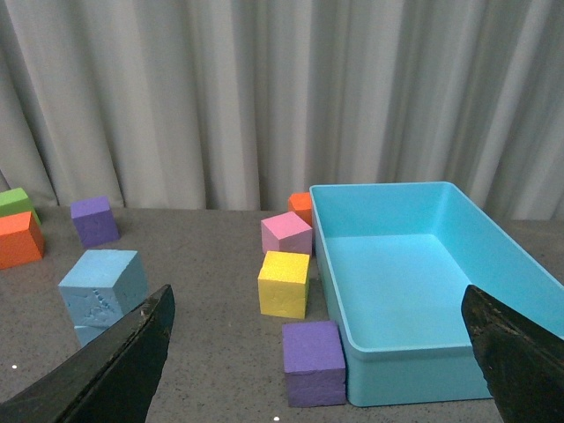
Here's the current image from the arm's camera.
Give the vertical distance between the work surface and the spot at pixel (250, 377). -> 0.0 centimeters
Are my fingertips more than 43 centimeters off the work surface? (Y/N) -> N
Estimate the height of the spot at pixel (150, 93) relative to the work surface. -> 23.5 centimeters
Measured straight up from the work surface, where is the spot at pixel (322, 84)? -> 23.9 centimeters
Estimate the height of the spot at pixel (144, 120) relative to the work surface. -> 18.7 centimeters
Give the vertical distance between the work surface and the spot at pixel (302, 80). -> 25.1 centimeters
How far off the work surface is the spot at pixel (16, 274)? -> 0.0 centimeters
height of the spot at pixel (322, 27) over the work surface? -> 33.0 centimeters
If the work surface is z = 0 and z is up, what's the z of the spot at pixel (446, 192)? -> 8.6 centimeters
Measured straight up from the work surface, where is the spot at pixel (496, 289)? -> 3.3 centimeters
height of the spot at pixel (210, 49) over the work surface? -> 29.9 centimeters
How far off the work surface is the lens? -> 34.5 centimeters
